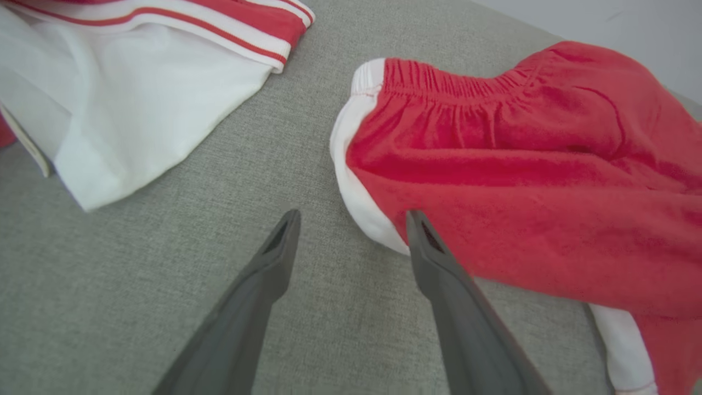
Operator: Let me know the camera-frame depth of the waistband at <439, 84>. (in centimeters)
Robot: Around 12.2 centimeters.
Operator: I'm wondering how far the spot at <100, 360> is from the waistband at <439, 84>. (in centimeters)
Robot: Around 18.0 centimeters.
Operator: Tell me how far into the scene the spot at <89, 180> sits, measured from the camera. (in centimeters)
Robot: Around 10.0 centimeters.
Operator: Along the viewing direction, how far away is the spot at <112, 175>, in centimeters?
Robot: Around 10.2 centimeters.
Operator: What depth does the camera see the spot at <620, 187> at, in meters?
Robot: Around 0.113 meters.
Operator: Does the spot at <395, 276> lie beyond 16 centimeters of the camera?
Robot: No.
